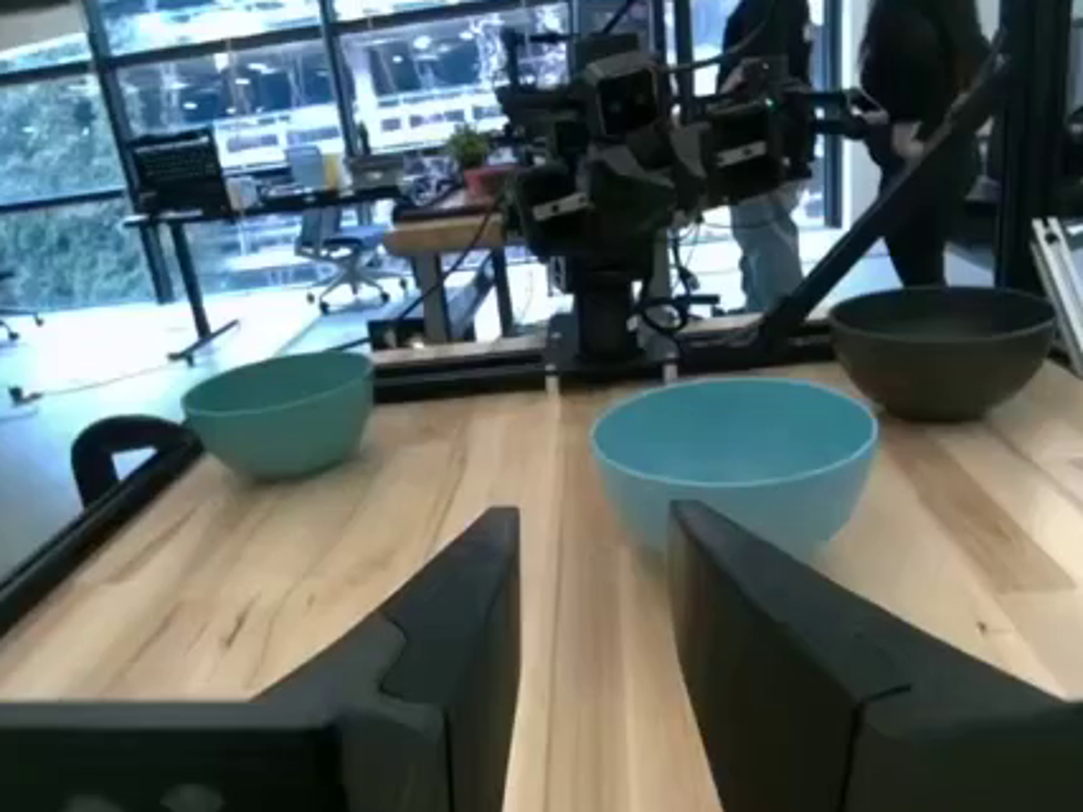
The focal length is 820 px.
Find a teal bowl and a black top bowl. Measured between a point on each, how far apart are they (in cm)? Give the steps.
Teal bowl: pixel (277, 414), depth: about 60.3 cm
Black top bowl: pixel (942, 346), depth: about 53.7 cm
Offset in the image plane: about 45.7 cm
Depth offset = 60.3 - 53.7 = 6.6 cm
Distance = sqrt(offset in the image plane^2 + depth offset^2) = sqrt(45.7^2 + 6.6^2) = 46.2 cm
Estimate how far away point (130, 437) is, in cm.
69.1
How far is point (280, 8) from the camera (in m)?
4.666
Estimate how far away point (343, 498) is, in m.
0.600
